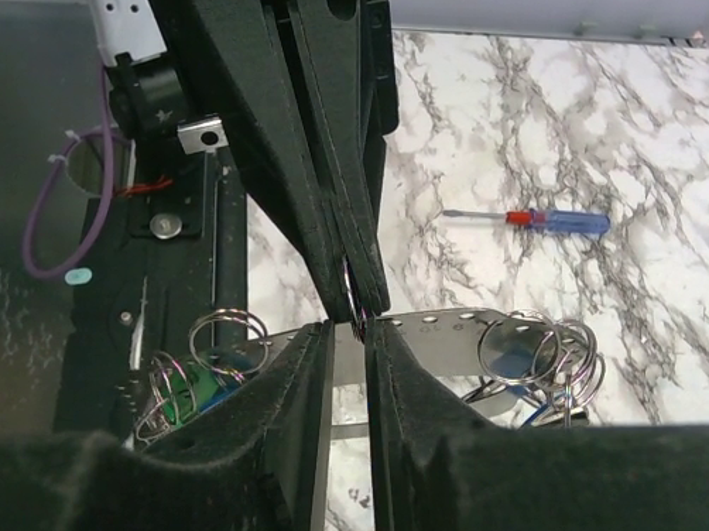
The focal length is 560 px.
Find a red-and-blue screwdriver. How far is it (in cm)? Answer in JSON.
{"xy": [551, 221], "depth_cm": 60.9}
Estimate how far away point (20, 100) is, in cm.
60.3
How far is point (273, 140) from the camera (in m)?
0.140
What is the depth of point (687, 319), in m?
0.588
